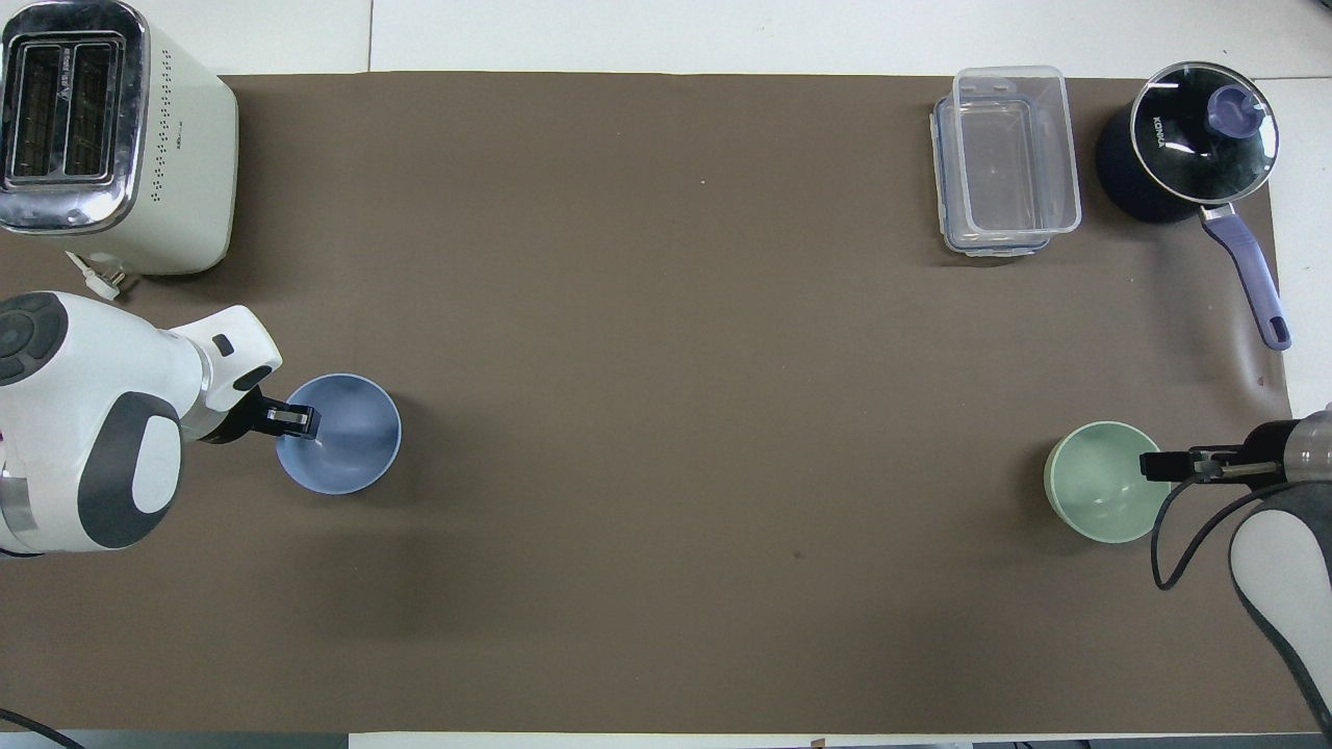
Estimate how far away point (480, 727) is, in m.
0.814
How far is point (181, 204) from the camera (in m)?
0.773
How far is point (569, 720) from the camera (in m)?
0.814
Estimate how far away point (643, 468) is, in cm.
84.4
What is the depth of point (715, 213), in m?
0.882
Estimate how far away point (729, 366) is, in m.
0.861
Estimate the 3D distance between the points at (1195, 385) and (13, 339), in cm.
112.1
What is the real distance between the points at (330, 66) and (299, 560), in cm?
61.4
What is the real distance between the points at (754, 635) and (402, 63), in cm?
82.5
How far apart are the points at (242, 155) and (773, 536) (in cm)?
79.9
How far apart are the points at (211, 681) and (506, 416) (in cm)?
44.6
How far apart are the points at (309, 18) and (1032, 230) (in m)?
0.951
